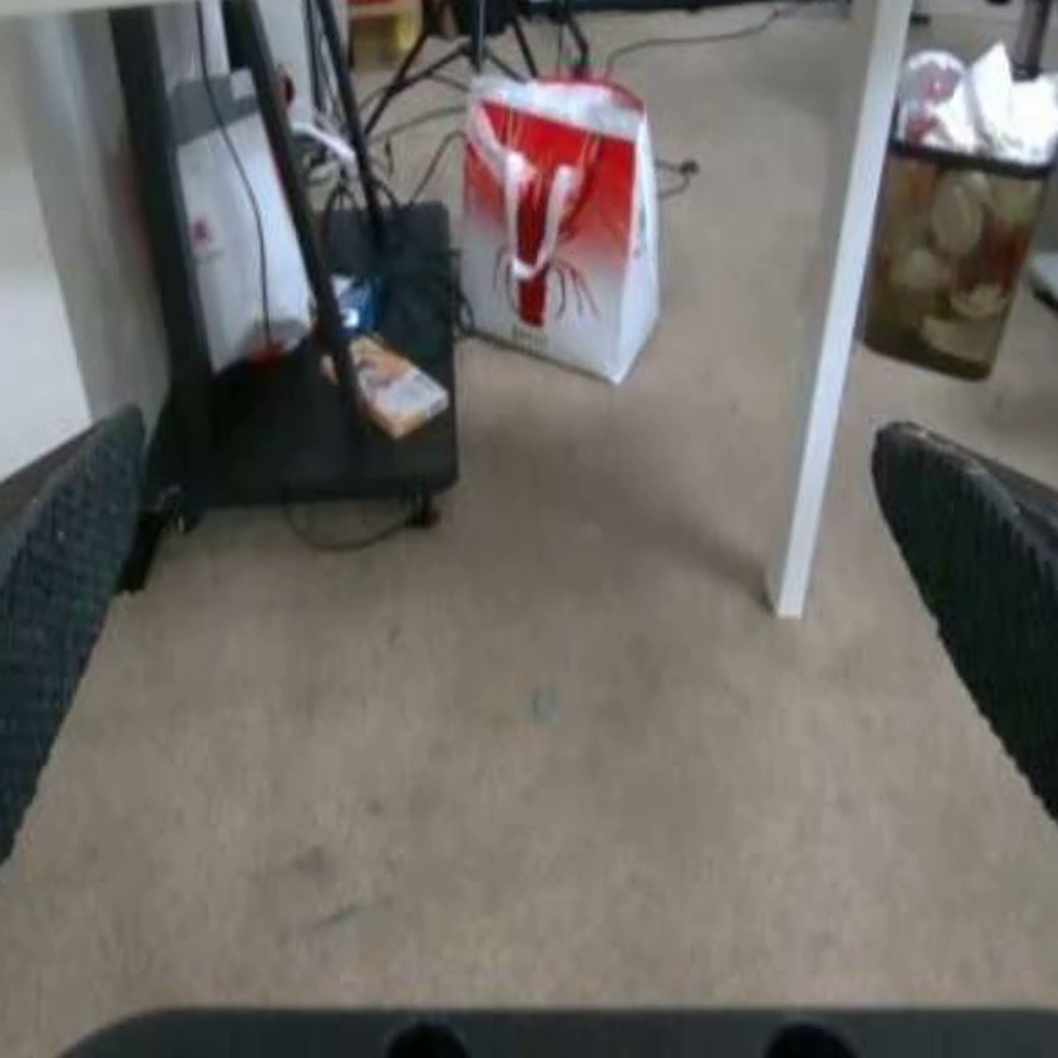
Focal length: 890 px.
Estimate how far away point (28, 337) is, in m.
0.977
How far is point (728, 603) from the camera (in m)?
1.025
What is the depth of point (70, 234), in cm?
97.6
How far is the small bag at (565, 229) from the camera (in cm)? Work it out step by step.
Physical size ≈ 29.8 cm
Opposite edges: (464, 226), (656, 232)
Size in the image = √((656 − 464)² + (232 − 226)²) = 192 px
Distance from the camera = focal length × physical size / size in the image = 890 × 29.8 / 192 = 138.1 cm
